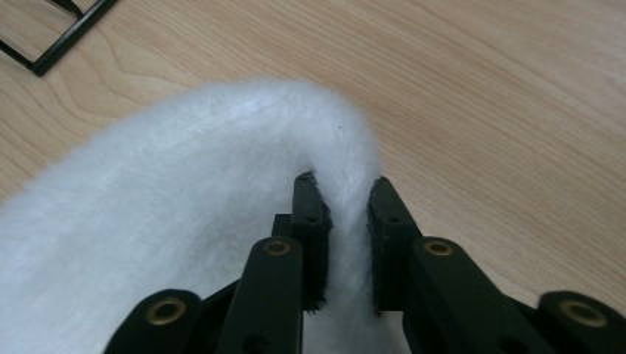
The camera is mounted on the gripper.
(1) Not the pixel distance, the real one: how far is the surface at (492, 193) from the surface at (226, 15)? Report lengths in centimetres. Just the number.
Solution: 14.3
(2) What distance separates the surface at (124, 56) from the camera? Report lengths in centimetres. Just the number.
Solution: 15.0
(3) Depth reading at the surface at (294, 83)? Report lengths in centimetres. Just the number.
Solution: 14.1
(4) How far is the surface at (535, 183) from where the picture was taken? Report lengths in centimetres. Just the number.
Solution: 12.5
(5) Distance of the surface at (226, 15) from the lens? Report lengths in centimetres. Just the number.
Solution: 15.4
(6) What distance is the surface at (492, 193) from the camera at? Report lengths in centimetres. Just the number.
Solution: 12.5
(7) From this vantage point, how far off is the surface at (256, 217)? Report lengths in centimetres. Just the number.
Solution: 10.8
